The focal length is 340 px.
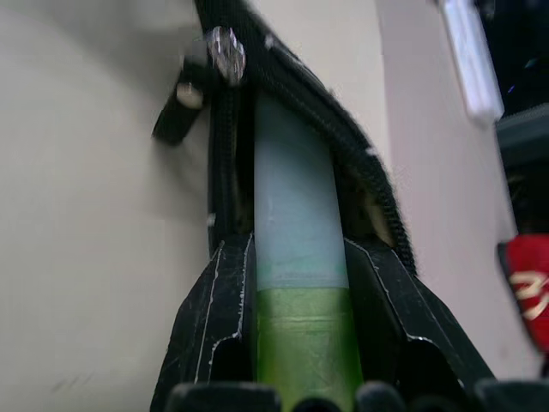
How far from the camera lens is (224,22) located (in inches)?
3.97

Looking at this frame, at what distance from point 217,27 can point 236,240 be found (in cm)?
6.2

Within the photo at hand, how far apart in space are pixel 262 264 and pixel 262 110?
0.154 ft

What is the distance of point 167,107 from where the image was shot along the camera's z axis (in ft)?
0.404

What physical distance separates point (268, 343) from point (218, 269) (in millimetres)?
21

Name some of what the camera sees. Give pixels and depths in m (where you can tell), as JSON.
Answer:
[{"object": "pull cord", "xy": [178, 114]}, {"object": "highlighter", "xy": [298, 197], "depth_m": 0.091}, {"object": "zipper slider", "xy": [225, 47], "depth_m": 0.096}]

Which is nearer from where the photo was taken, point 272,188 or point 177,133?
point 272,188

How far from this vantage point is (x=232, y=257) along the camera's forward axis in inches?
3.21

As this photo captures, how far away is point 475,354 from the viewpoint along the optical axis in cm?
5.8

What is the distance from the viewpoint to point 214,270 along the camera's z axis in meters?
0.075

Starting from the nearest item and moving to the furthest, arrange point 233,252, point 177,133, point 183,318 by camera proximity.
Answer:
point 183,318
point 233,252
point 177,133

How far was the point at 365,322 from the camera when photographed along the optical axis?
0.241ft

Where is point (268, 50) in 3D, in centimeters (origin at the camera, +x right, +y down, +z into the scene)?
(0.0, -4.4, 9.4)

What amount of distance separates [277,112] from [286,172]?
0.065ft

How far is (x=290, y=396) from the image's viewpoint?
0.242 ft

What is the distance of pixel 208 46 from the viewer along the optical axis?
0.097 metres

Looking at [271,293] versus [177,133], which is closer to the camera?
[271,293]

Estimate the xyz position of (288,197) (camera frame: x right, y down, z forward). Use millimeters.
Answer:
(5, -2, 91)
